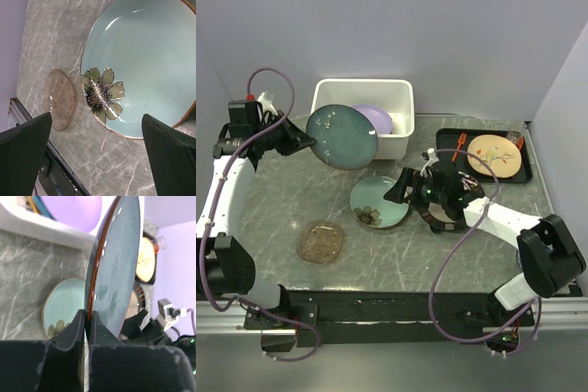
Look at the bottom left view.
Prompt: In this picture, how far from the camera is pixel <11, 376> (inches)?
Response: About 1.2 in.

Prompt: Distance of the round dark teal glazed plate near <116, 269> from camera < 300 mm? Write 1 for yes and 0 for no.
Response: 1

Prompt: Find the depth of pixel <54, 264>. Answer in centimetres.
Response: About 42.6 cm.

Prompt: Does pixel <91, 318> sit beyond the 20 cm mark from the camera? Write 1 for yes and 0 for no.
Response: 0

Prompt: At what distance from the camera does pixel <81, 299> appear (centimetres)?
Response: About 46.3 cm.

